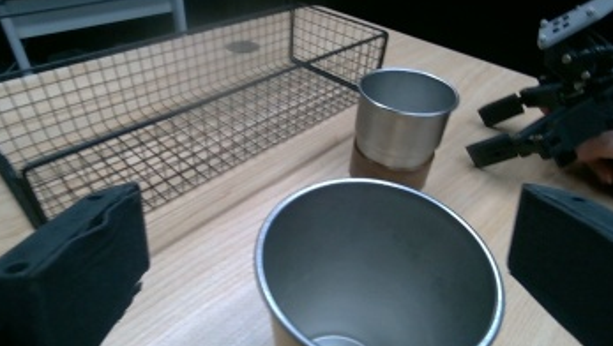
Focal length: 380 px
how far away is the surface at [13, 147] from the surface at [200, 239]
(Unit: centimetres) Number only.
21.7
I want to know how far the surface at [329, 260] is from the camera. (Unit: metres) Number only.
0.190
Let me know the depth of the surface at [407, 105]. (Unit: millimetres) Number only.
347
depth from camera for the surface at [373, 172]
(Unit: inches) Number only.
12.5
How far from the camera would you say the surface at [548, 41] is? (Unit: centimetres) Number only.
31.0
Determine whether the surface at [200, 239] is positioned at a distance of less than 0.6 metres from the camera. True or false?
True
